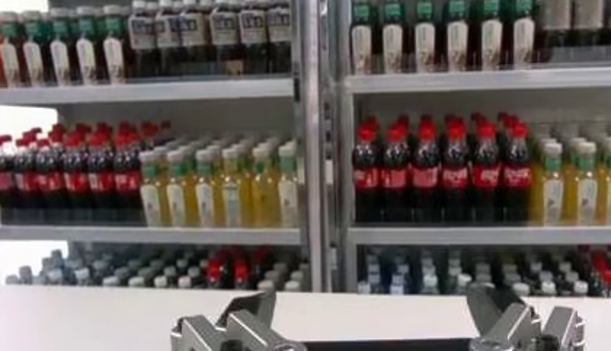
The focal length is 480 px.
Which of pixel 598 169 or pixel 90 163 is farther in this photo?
pixel 90 163

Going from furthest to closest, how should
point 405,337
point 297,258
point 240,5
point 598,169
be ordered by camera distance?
point 297,258 > point 240,5 > point 598,169 > point 405,337

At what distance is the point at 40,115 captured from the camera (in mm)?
1904

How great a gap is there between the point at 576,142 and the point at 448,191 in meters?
0.31

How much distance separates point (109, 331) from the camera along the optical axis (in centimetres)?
57.4

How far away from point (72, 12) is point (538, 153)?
1207 millimetres

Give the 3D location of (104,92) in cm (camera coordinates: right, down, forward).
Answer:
(-49.4, -20.4, 126.7)

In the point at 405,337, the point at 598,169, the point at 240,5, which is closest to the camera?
the point at 405,337

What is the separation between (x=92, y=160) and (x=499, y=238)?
3.350 feet

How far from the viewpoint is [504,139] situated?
42.56 inches

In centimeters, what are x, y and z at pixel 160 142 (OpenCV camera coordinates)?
(-39.7, -9.1, 140.0)

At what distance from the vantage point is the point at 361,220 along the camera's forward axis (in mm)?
1150

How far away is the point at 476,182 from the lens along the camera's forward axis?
1074mm

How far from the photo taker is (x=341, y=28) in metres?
1.08

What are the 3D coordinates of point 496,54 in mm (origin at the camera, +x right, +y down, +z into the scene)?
(432, -272, 1055)

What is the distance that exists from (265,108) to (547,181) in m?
0.82

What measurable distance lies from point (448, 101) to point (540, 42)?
341 millimetres

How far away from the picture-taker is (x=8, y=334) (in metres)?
0.59

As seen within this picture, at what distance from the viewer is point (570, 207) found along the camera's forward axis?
1.03 metres

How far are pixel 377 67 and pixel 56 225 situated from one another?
0.93 m

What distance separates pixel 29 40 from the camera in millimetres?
1317

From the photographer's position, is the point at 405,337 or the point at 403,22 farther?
the point at 403,22

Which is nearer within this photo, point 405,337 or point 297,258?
point 405,337
